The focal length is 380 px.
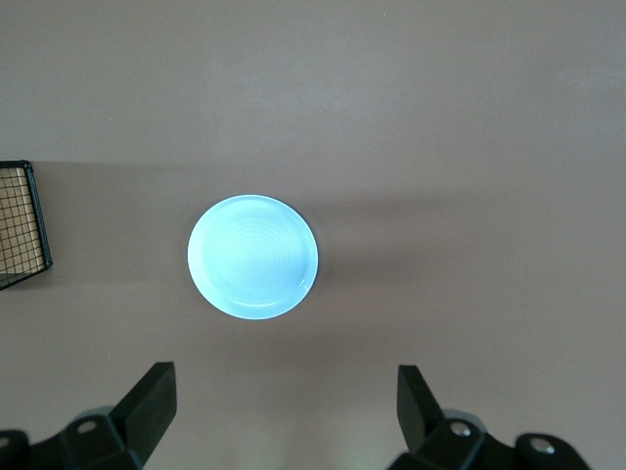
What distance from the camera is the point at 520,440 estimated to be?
0.100 m

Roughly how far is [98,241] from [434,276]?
49.8 centimetres

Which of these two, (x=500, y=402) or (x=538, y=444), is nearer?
(x=538, y=444)

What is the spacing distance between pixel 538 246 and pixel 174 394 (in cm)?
54.8

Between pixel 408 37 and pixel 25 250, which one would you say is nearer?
pixel 408 37

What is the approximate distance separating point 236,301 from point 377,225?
9.33 inches

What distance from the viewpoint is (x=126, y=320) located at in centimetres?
58.1

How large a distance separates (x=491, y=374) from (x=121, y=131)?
0.658 meters

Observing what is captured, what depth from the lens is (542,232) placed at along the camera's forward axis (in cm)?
54.1

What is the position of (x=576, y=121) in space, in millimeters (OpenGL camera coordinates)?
(352, 155, -506)

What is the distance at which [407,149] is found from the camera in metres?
0.517

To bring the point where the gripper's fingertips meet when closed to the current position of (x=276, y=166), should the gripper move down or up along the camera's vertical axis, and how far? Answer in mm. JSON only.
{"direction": "up", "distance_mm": 156}

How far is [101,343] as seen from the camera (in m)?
0.590

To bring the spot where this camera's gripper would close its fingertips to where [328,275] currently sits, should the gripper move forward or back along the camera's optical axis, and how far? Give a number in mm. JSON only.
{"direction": "forward", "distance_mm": 396}

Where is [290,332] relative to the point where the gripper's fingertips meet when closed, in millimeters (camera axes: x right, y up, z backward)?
(-28, -88, -418)

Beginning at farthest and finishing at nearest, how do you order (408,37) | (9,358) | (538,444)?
1. (9,358)
2. (408,37)
3. (538,444)

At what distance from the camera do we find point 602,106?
1.643 feet

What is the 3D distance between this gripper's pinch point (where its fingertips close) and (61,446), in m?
0.085

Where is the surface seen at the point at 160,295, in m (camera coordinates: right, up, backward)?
(-0.234, -0.089, -0.570)

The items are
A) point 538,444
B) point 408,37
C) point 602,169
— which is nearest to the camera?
point 538,444

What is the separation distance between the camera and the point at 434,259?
552mm

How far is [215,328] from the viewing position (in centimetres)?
58.2

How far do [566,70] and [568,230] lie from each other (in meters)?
0.218

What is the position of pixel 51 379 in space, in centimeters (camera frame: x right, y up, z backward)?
(-42.7, -23.1, -60.6)

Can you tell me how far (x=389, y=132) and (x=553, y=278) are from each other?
1.072ft

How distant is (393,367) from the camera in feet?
1.948
